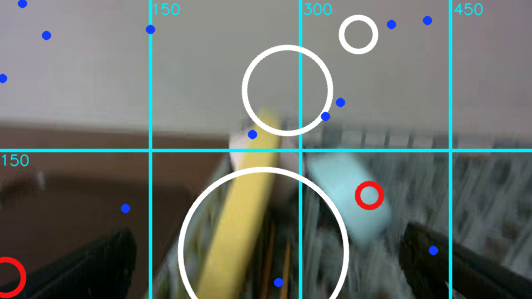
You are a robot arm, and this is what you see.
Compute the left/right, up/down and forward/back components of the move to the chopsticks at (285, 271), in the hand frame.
Go 0.9in to the right, 6.5in down and 5.2in forward.

